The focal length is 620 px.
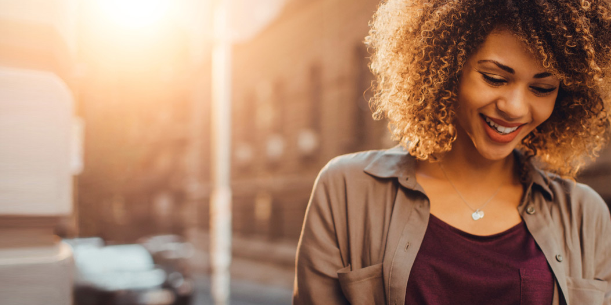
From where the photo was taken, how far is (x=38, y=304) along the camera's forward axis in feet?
4.42

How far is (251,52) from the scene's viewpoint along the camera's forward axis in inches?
979

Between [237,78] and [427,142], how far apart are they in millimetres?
24708

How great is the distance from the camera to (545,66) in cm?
151

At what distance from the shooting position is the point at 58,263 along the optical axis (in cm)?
139

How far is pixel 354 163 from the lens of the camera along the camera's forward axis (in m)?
1.62

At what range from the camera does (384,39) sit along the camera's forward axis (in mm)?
1835

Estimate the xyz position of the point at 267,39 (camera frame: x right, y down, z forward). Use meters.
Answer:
(-1.46, -4.28, 23.69)

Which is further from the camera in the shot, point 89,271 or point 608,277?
point 89,271

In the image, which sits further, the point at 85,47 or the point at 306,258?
the point at 85,47

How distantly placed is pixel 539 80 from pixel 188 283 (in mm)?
10442

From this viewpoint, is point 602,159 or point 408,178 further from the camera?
point 602,159

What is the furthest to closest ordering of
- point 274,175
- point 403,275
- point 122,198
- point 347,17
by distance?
point 122,198, point 274,175, point 347,17, point 403,275

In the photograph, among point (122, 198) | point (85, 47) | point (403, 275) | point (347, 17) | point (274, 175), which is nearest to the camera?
point (403, 275)

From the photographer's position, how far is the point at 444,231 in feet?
5.00

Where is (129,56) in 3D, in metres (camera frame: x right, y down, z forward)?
(-2.38, -1.29, 8.37)

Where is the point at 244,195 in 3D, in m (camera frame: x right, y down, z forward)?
(-2.50, 1.76, 25.08)

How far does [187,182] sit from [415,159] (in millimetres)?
31086

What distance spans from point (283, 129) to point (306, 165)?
94.5 inches

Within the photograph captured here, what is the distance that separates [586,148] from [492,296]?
66cm

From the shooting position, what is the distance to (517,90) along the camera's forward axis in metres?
1.51

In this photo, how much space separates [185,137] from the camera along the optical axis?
32.6 meters

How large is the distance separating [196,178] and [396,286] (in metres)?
29.2
